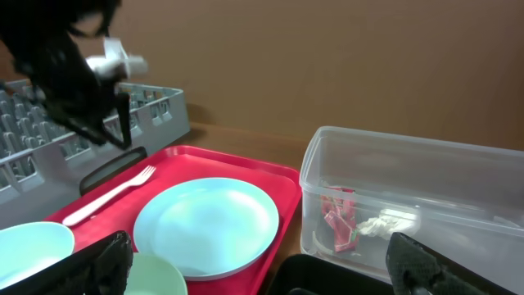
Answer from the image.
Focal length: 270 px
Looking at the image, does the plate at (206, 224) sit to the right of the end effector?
No
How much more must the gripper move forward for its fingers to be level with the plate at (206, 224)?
0.211m
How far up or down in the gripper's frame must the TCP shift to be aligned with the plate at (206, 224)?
0.175m down
